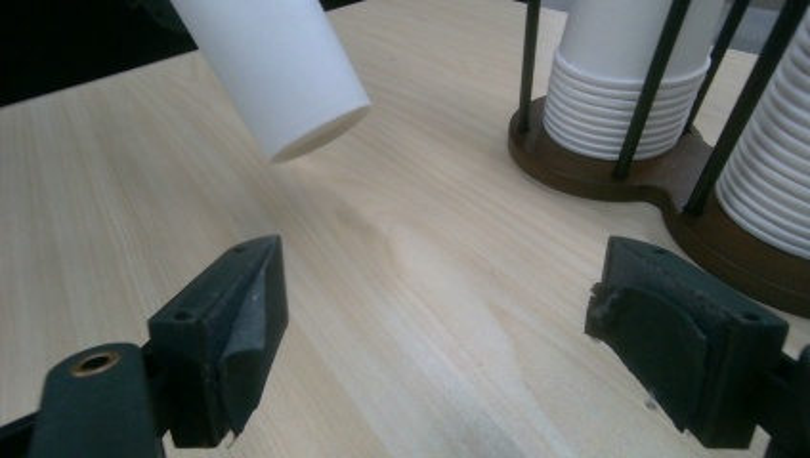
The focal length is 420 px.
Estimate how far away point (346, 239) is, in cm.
21.3
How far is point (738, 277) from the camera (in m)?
0.169
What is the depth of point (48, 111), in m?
0.349
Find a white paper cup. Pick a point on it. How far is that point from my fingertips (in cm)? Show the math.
Where the fingertips would meet: pixel (437, 253), depth ≈ 11.2 cm
White paper cup: pixel (268, 42), depth ≈ 15.9 cm
Ahead = object depth − fingertip depth = 15.9 − 11.2 = 4.7 cm
Right of the fingertips ≈ -6.1 cm
Down from the fingertips ≈ -7.8 cm
Distance = √(ahead² + right² + down²) = √(4.7² + (-6.1)² + (-7.8)²) = 11.0 cm
